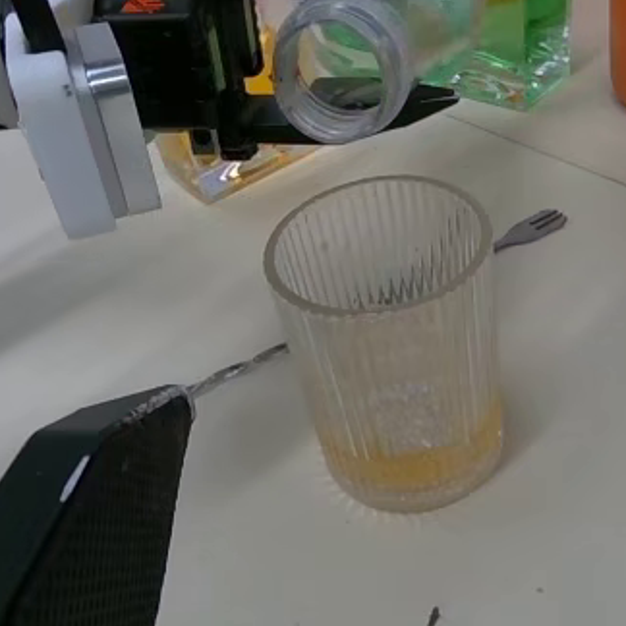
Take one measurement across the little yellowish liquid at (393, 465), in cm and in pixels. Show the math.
True size ~ 5.9 cm
Edge pixels: (334, 475), (500, 449)
Size in pixels = sqrt((500 - 334)**2 + (475 - 449)**2) = 168 px
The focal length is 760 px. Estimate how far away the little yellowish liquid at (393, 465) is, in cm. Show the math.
Depth = focal length * true size / size in pixels = 760 * 5.9 / 168 = 26.7 cm
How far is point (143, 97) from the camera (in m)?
0.228
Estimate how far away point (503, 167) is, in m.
0.415
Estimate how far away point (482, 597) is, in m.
0.240
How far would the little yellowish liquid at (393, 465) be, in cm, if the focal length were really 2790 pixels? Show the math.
Depth = focal length * true size / size in pixels = 2790 * 5.9 / 168 = 98.0 cm
